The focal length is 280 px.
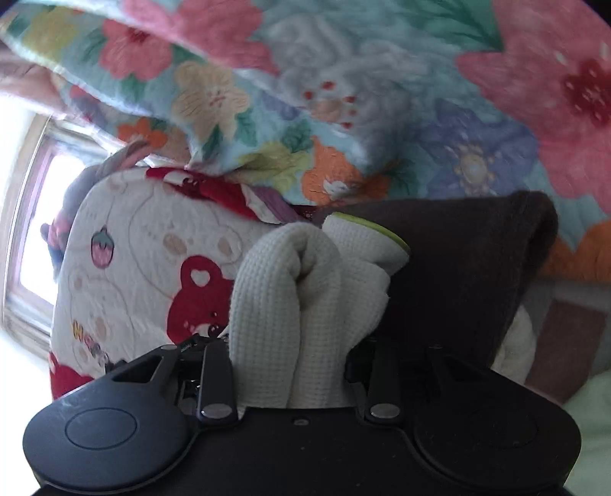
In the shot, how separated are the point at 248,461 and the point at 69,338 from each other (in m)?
0.73

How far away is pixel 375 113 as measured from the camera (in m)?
0.23

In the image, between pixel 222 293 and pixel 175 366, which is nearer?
pixel 175 366

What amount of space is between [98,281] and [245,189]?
37.9cm

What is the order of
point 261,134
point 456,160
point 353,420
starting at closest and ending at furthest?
1. point 353,420
2. point 456,160
3. point 261,134

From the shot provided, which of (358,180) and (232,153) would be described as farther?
(232,153)

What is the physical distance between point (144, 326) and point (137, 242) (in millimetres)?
176

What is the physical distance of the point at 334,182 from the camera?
1.267ft

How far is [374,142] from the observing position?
0.27 meters

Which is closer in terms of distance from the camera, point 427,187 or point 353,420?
point 353,420

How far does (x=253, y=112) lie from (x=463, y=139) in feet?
1.09

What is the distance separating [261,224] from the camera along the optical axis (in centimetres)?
53.8

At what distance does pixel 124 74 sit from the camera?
32.7 cm

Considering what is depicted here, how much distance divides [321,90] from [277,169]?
0.29 metres

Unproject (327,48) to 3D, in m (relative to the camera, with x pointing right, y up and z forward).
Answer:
(0.016, 0.156, 0.162)

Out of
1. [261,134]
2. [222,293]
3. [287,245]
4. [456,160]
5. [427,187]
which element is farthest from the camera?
[222,293]

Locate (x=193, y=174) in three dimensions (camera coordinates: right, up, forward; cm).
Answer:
(-21.9, 17.4, 50.8)

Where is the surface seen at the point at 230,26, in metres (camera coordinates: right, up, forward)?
(-0.053, 0.166, 0.142)

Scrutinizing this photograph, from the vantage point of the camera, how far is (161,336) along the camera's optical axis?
520mm

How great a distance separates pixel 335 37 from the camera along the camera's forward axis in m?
0.15

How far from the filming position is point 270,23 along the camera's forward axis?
13.8 centimetres

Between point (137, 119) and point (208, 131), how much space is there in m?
0.42

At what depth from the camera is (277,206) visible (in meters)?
0.52
